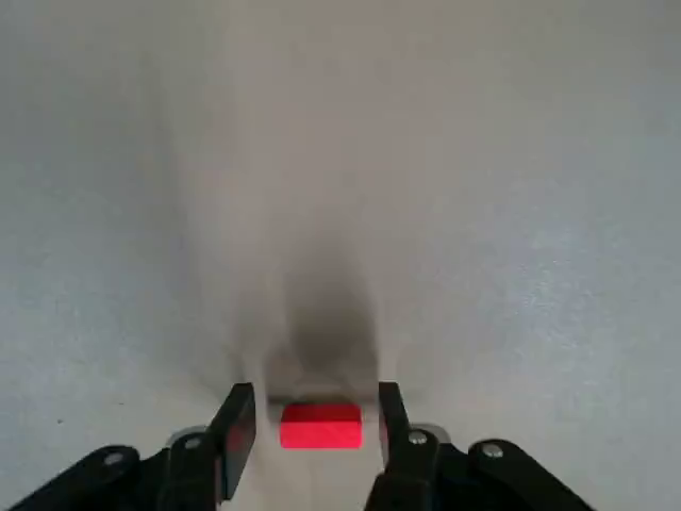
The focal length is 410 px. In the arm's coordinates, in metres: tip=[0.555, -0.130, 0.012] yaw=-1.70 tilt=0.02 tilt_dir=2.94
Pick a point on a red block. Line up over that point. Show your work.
Red block: at (311, 425)
Going straight down, the gripper lands at: (320, 391)
Offset right in the picture ≈ -0.003 m
Offset up in the picture ≈ -0.008 m
Picture right, in the arm's axes = (cos(yaw), sin(yaw)) = (cos(-1.70), sin(-1.70)) = (-0.129, -0.992)
Picture up, in the arm's axes = (-sin(yaw), cos(yaw)) = (0.992, -0.129)
Move = offset right * picture right + offset up * picture up = -0.003 * (-0.129, -0.992) + (-0.008) * (0.992, -0.129) = (-0.008, 0.004) m
Target = tip + move = (0.555, -0.130) + (-0.008, 0.004) = (0.547, -0.126) m
Distance to move = sqrt((-0.008)^2 + 0.004^2) = 0.009 m
Lined up already (within 0.02 m)? 0.009 < 0.02, so yes
